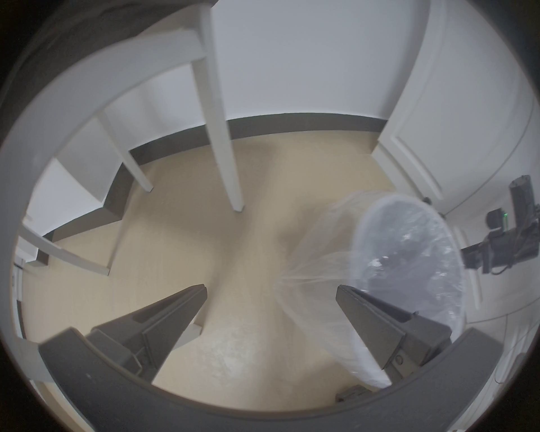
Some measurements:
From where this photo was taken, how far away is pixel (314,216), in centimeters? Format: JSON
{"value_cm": 41.1}
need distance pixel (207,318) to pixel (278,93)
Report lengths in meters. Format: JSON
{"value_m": 0.747}
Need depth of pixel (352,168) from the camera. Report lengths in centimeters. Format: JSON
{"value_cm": 51.8}
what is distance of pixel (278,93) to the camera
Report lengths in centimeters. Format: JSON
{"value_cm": 45.4}
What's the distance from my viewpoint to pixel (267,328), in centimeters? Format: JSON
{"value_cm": 27.4}
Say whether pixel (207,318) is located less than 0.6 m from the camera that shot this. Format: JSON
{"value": true}
